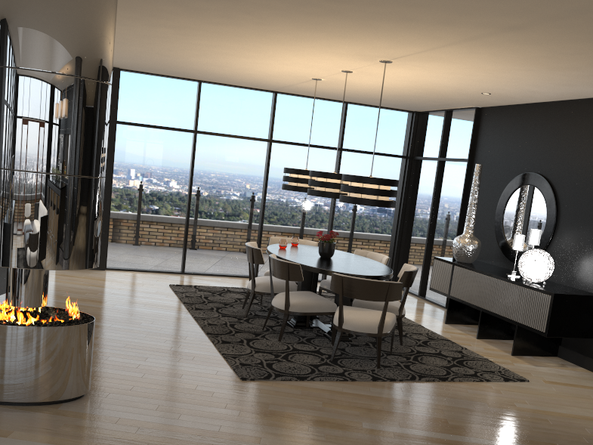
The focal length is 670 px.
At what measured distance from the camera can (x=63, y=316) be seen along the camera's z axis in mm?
4322

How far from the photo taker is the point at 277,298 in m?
6.57

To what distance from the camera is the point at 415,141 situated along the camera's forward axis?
34.1 ft

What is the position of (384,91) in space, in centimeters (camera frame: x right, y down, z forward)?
(108, -161, 840)

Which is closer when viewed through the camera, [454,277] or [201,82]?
[454,277]

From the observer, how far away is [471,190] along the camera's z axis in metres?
8.29

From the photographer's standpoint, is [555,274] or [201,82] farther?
[201,82]

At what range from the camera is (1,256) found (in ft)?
13.1

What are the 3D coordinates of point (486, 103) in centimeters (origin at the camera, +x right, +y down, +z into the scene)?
(238, -148, 859)

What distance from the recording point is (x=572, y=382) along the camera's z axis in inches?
245

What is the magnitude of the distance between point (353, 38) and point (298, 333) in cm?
297

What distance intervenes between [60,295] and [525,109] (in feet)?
19.1

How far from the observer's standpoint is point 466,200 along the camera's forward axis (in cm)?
909

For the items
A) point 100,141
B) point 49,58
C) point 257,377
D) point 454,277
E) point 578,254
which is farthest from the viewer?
point 454,277

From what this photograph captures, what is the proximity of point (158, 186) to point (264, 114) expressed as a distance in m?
1.84

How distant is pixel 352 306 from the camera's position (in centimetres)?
680

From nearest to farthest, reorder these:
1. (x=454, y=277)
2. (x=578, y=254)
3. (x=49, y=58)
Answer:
(x=49, y=58) < (x=578, y=254) < (x=454, y=277)

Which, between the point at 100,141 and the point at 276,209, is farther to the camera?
the point at 276,209

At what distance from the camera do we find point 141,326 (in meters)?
6.43

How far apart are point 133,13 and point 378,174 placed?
5732mm

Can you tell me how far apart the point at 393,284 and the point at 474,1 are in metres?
2.57

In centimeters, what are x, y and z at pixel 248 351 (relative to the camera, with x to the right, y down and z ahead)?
(-43, 116, 590)

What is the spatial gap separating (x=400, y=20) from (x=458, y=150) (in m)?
5.01
